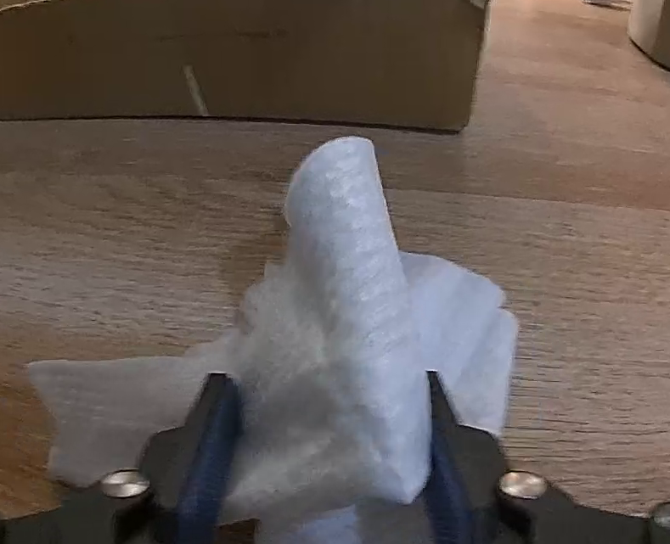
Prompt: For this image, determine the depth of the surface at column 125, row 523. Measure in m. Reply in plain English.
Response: Seen from the camera, the surface at column 125, row 523 lies at a depth of 0.070 m.

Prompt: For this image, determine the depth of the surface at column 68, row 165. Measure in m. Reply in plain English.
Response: Seen from the camera, the surface at column 68, row 165 lies at a depth of 0.203 m.

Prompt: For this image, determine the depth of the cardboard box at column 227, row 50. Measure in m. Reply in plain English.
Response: Seen from the camera, the cardboard box at column 227, row 50 lies at a depth of 0.181 m.

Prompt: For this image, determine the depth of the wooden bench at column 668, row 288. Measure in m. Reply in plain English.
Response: Seen from the camera, the wooden bench at column 668, row 288 lies at a depth of 0.150 m.

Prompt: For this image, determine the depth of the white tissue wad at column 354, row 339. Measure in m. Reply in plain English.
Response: Seen from the camera, the white tissue wad at column 354, row 339 lies at a depth of 0.086 m.

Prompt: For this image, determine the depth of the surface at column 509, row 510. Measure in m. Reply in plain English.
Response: Seen from the camera, the surface at column 509, row 510 lies at a depth of 0.073 m.

